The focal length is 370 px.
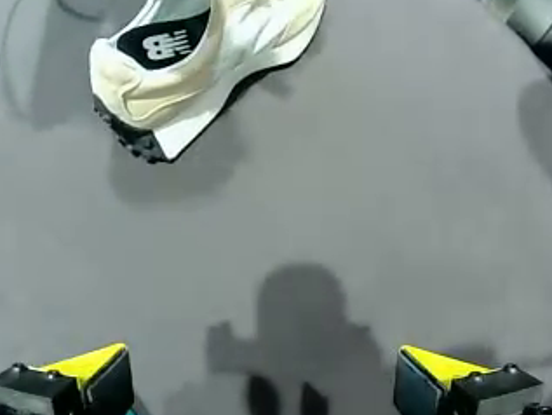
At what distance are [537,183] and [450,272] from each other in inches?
6.06

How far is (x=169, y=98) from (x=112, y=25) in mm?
210

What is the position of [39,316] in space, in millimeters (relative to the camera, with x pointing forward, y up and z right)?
(275, -97, -216)

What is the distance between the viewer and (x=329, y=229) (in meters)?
0.304

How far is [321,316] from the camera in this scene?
11.10 inches

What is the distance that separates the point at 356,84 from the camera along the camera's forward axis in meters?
0.350

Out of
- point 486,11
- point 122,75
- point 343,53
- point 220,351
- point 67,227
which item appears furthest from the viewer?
point 486,11

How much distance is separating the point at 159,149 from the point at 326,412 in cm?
25.9

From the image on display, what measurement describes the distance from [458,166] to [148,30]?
306 millimetres

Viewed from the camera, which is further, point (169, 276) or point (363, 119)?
point (363, 119)

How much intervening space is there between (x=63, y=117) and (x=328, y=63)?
284 millimetres

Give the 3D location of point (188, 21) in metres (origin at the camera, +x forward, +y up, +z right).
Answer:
(0.298, 0.168, -0.079)

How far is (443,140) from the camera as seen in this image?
1.091ft

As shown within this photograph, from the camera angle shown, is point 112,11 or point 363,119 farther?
point 112,11

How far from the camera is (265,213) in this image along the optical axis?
307mm

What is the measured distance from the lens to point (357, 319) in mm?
281

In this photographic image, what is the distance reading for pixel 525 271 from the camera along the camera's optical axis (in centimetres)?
29.3

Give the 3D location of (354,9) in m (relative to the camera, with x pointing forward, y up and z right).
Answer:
(0.385, 0.235, 0.091)

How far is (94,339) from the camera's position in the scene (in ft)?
0.891

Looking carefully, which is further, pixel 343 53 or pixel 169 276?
pixel 343 53

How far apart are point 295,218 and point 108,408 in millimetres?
240

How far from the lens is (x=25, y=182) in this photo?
314 millimetres

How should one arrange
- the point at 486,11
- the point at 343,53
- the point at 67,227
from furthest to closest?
the point at 486,11 → the point at 343,53 → the point at 67,227
